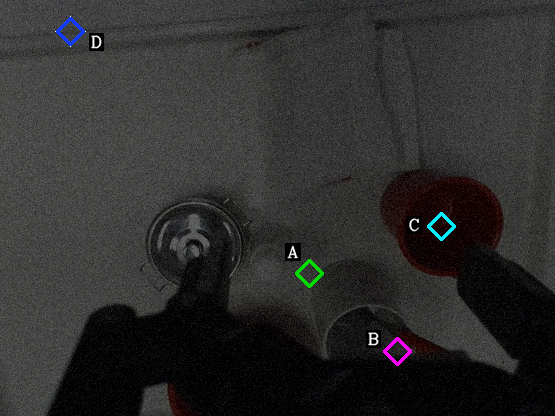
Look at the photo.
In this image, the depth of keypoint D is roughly 40.3 cm.
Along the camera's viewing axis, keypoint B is 43.6 cm out.
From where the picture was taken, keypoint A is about 47.5 cm away.
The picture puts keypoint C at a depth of 45.2 cm.
